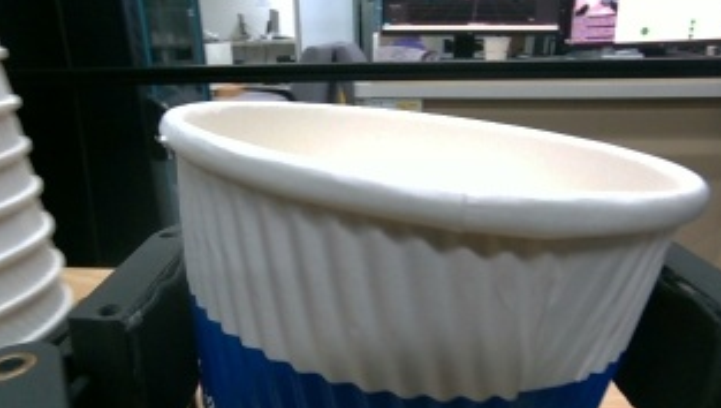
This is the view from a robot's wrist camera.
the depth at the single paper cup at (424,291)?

52 millimeters.

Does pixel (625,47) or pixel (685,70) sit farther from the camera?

That's pixel (625,47).

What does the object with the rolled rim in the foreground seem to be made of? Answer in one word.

Paper

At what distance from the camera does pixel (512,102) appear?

It's about 1449 millimeters away.

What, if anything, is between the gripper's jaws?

A white and blue ribbed cup

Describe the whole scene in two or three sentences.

A white cup with a ribbed side and a blue lower part fills the foreground, with dark gripper parts on either side of it. A stack of white cups stands at the left edge. Behind them is an office-like room with desks and lit screens.

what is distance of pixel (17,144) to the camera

Roughly 165 millimeters from the viewpoint.

